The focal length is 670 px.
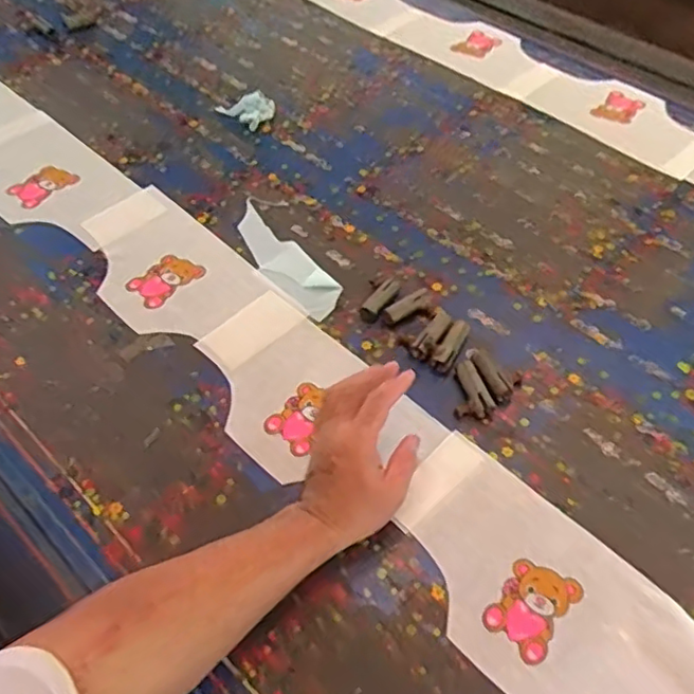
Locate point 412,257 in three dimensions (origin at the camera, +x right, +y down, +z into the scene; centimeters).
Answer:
(8.4, -11.5, 86.4)

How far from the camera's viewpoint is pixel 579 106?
106.2 cm

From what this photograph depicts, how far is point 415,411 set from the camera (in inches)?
28.01

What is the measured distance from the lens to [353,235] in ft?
2.92

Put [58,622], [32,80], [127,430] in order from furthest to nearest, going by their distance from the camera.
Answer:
[32,80], [127,430], [58,622]

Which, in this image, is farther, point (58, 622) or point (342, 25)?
point (342, 25)

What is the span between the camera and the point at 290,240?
2.895 ft

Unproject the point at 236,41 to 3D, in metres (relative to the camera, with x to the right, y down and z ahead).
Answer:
(-0.198, -0.547, 1.205)

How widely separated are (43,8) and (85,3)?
0.07 m

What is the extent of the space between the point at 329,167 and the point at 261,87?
0.22 metres

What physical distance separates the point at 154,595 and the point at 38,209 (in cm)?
65.8

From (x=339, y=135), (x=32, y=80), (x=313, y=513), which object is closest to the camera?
(x=313, y=513)

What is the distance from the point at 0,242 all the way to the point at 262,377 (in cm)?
44.6

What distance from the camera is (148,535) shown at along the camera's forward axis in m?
0.64

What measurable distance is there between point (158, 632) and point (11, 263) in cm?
58.7

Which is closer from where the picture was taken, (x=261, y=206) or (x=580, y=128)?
(x=261, y=206)

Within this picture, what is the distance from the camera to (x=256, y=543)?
0.55m

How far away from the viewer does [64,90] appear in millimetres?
1123

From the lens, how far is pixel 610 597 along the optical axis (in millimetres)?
604

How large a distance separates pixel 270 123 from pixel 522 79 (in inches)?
16.65

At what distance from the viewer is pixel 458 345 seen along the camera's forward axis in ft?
2.52

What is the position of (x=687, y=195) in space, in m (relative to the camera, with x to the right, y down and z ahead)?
(0.474, -0.211, 0.935)

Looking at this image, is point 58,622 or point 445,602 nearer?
point 58,622
